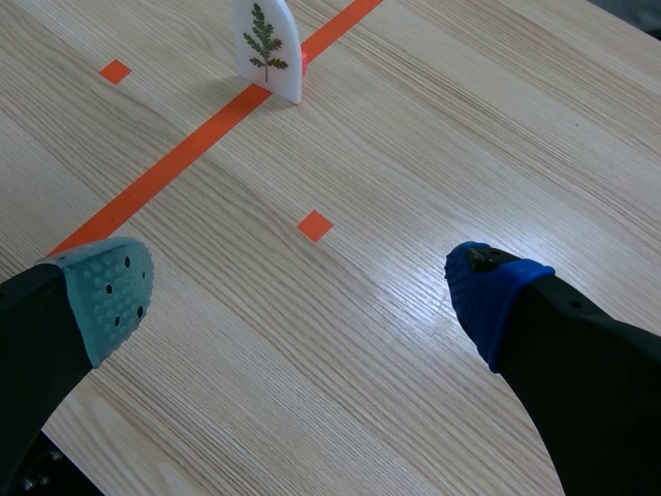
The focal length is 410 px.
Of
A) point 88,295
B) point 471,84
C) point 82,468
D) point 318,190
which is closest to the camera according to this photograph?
point 88,295

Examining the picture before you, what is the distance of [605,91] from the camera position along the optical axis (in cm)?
39.2

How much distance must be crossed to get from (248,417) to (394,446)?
95mm

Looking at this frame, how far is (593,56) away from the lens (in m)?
0.407

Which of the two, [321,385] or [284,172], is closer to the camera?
[321,385]

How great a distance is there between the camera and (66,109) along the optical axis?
0.322 m

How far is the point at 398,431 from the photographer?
0.262m

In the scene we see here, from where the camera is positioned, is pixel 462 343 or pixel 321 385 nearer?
pixel 321 385

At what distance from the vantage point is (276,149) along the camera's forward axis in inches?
12.98

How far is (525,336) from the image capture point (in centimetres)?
8.9

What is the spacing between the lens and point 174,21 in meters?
0.367

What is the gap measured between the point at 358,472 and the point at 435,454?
0.168 ft

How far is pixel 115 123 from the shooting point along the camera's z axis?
0.322 metres

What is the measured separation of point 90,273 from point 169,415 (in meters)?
0.199

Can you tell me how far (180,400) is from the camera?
0.254 metres

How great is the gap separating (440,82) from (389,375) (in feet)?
0.879

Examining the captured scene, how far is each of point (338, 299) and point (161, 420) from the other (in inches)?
5.38

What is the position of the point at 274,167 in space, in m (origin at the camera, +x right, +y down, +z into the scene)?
(-0.050, -0.062, 0.323)

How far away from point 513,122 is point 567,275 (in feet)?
0.481

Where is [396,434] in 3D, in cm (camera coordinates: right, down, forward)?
(3.8, 12.2, 26.1)

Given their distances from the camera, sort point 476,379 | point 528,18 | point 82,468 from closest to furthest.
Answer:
point 82,468
point 476,379
point 528,18

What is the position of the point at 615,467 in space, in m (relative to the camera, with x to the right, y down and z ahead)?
(0.046, 0.037, 0.066)

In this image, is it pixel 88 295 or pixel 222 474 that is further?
pixel 222 474
